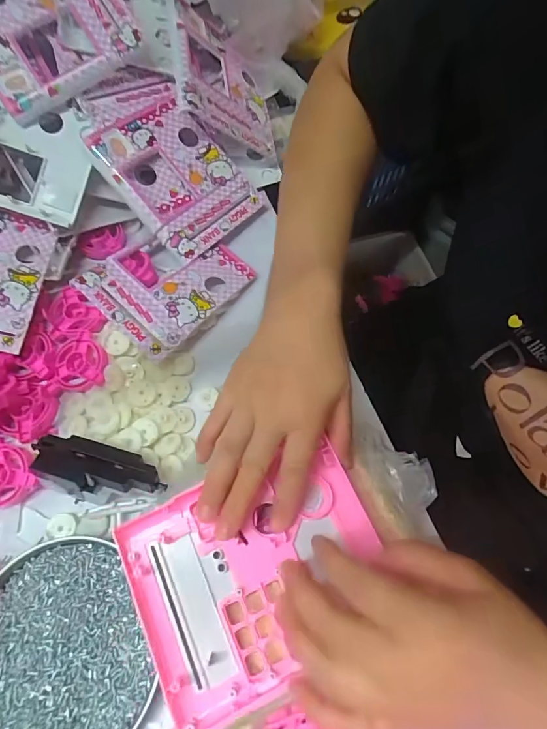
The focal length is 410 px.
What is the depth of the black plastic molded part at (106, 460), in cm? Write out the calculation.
Edge pixels: (32, 448), (165, 487)
Real span ≈ 10.8 cm
Span in the image = √((165 − 32)² + (487 − 448)²) = 139 px
Distance from the camera = focal length × real span / span in the image = 410 × 10.8 / 139 = 31.9 cm
